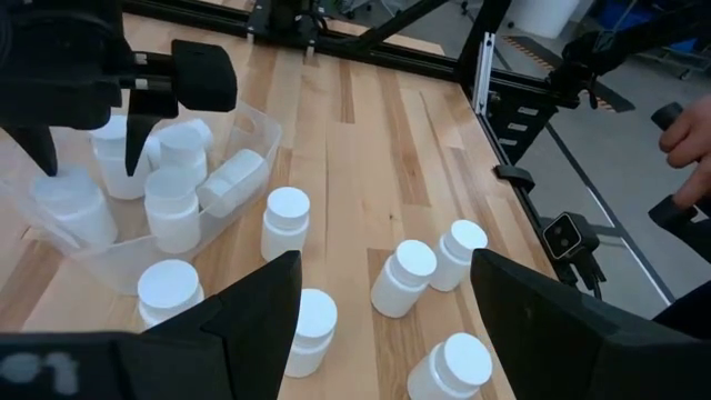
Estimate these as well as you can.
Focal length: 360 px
Decreasing the gripper's distance from the bottle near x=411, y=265 requires a lateral move to the right.
Horizontal side of the cap near x=464, y=237 where the fingertips appear: left
